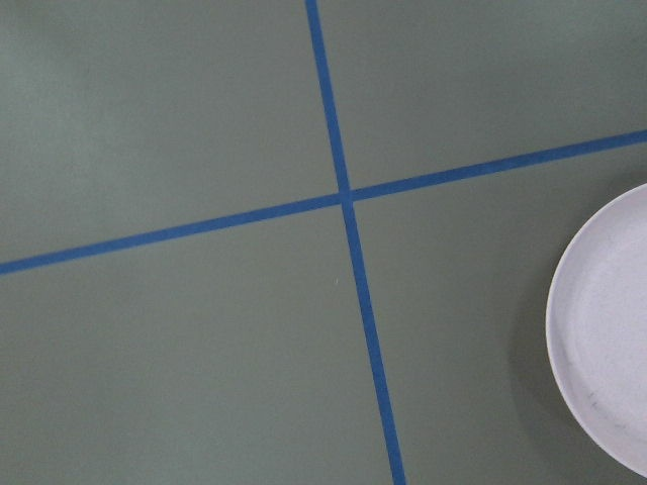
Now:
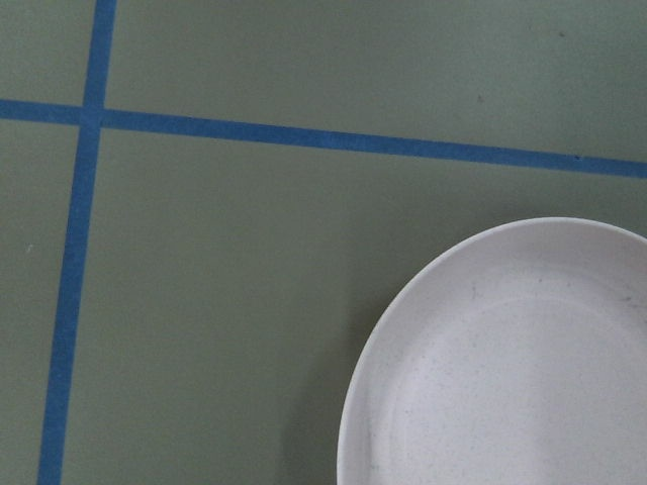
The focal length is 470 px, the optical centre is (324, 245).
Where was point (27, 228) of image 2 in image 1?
[331, 270]
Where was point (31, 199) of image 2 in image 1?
[328, 253]
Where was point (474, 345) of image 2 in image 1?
[618, 275]
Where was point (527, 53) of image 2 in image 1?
[608, 68]
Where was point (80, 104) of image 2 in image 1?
[337, 191]
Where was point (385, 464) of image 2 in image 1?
[577, 359]
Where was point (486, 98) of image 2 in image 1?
[586, 109]
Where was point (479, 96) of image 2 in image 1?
[581, 109]
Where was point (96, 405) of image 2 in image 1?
[397, 358]
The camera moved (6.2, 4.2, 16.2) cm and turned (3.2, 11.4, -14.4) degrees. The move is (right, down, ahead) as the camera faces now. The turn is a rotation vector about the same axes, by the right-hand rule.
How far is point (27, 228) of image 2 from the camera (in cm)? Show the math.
Same point in image 1: (331, 270)
Lens distortion: small
Corrected for the turn = (331, 270) rotated by (-3.2, -11.4, 14.4) degrees = (227, 286)
Shift in x = 227 - 27 = 200 px
Pixels from centre = 227 - 324 = -97 px
Depth = (focal length * move right - pixels from centre * move ahead) / shift = (470 * 6.2 - (-97) * 16.2) / 200 = (2914 - (-1571.4)) / 200 = 4485.4 / 200 = 22.4 cm
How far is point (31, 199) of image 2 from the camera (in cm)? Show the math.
Same point in image 1: (328, 253)
Lens distortion: small
Corrected for the turn = (328, 253) rotated by (-3.2, -11.4, 14.4) degrees = (229, 268)
Shift in x = 229 - 31 = 198 px
Pixels from centre = 229 - 324 = -95 px
Depth = (focal length * move right - pixels from centre * move ahead) / shift = (470 * 6.2 - (-95) * 16.2) / 198 = (2914 - (-1539)) / 198 = 4453 / 198 = 22.5 cm
